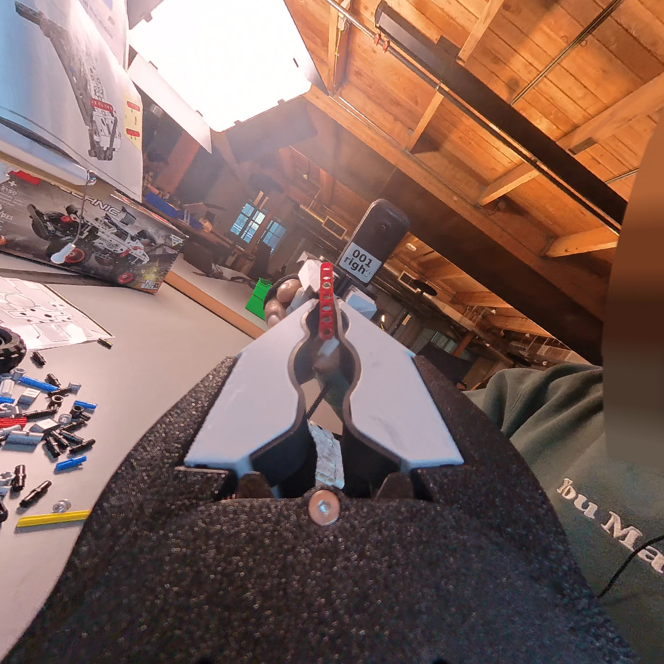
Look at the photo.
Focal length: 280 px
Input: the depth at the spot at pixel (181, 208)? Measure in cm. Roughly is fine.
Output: 307 cm.
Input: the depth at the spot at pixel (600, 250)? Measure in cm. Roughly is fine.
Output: 365 cm.
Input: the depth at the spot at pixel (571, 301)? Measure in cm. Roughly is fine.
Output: 414 cm.
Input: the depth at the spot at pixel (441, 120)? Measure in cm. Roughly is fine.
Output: 329 cm.
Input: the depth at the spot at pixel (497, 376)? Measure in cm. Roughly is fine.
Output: 41 cm.
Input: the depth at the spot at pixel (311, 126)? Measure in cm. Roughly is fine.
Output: 59 cm.
